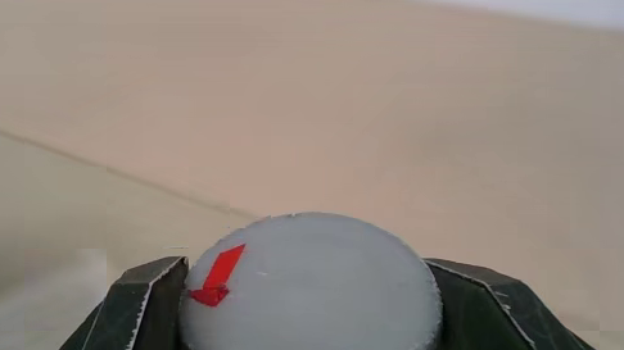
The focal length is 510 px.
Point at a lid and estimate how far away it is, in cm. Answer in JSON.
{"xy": [310, 318], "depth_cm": 8.5}
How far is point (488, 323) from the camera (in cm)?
7.4
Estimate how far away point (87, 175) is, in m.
0.324
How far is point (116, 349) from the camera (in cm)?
6.6
